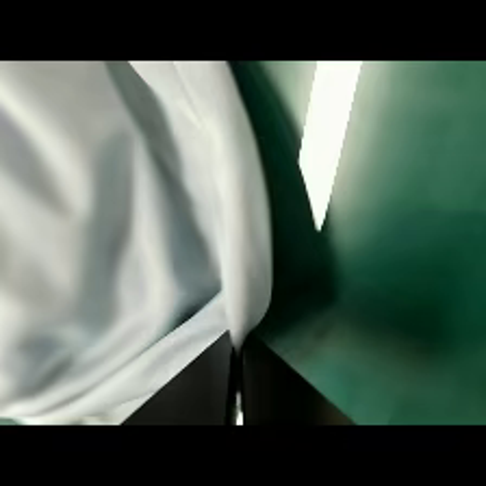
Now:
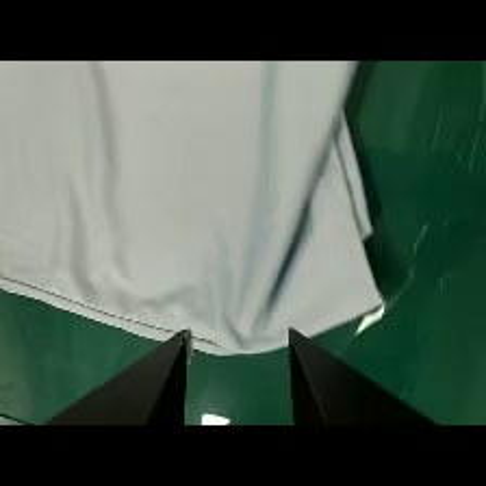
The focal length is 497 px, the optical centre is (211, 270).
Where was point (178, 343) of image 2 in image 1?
on the gripper
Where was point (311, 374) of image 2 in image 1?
on the gripper
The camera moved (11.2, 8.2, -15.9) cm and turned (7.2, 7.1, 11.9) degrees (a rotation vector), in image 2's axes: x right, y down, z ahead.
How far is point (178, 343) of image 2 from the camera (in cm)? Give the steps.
In image 1: it moves with the camera, so can't triangulate
Estimated depth ≈ 15.2 cm
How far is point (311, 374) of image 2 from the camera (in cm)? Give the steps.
In image 1: it moves with the camera, so can't triangulate
Estimated depth ≈ 14.5 cm
